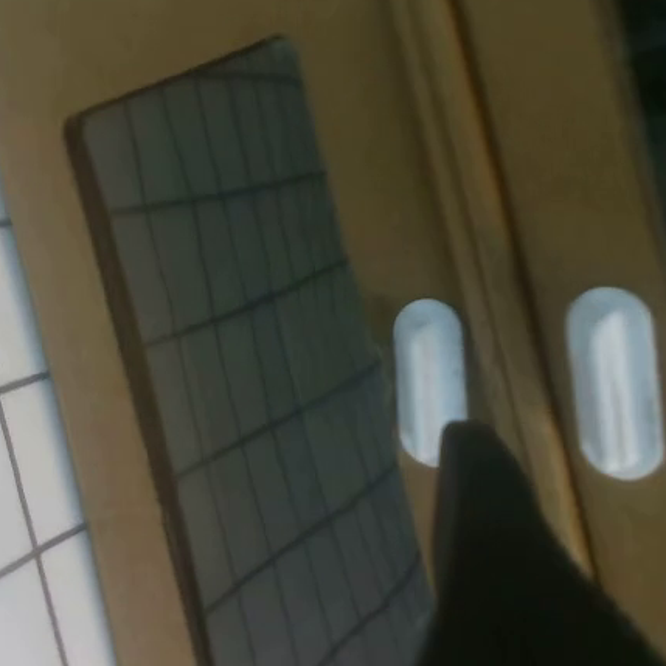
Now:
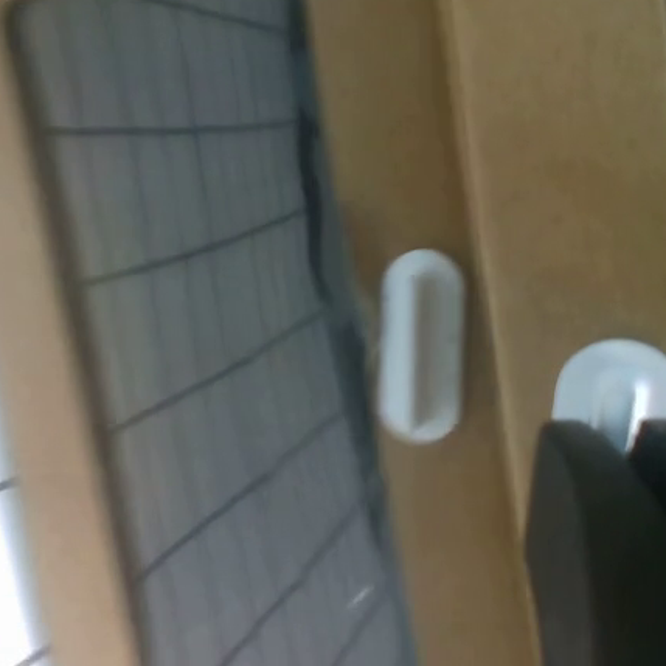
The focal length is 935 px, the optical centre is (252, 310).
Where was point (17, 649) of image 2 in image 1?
out of view
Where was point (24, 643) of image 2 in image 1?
out of view
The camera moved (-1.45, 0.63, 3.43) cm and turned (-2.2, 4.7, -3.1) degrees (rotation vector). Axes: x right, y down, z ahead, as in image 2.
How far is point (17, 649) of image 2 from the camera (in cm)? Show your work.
Same point in image 1: out of view, so can't triangulate
Estimated depth ~ 26.2 cm
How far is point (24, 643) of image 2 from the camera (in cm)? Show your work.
Same point in image 1: out of view, so can't triangulate
Estimated depth ~ 26.4 cm
